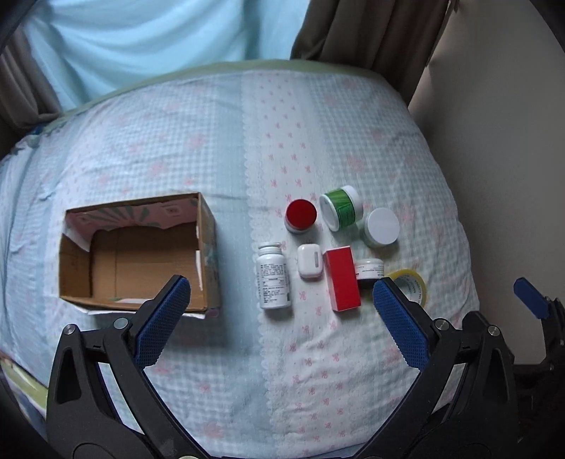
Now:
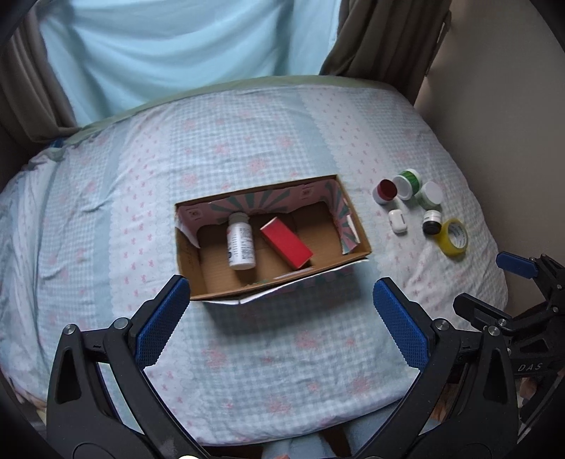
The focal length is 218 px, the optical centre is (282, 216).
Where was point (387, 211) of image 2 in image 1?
[298, 244]
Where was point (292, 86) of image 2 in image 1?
[239, 72]
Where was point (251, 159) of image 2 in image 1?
[155, 161]
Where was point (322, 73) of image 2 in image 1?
[292, 57]
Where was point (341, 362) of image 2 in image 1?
[192, 401]
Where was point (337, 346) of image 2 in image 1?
[189, 385]
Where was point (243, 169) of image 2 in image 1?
[145, 172]
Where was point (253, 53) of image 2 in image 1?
[219, 37]
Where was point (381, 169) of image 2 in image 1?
[313, 182]
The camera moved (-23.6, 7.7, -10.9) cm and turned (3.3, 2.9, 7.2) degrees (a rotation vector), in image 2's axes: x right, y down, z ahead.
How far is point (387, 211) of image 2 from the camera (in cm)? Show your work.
Match in image 1: (298, 244)
Lens distortion: too large to triangulate
Depth by eye ~ 48.2 cm
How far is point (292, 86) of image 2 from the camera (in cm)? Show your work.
Match in image 1: (239, 72)
Lens distortion: too large to triangulate
Depth by eye ~ 64.3 cm
